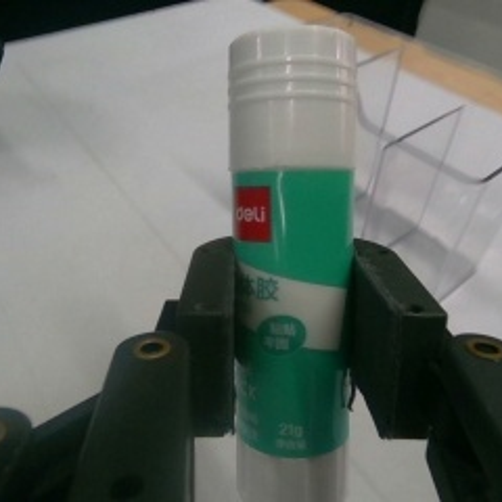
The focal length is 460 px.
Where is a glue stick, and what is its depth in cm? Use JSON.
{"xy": [291, 63], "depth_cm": 8.4}
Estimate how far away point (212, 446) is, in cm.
18.8
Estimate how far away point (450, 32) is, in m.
1.725
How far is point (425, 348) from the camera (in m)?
0.074
